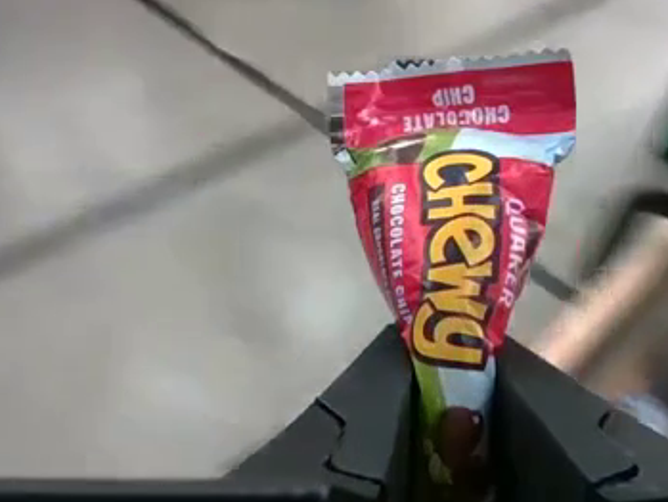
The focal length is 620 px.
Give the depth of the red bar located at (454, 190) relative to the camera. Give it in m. 0.092 m
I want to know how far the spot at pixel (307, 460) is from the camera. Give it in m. 0.062 m
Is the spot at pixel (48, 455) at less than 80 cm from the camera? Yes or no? no
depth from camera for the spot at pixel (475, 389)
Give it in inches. 3.3 in
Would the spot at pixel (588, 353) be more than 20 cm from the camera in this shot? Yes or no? yes
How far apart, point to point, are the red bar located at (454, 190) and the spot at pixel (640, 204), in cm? 59.6 cm
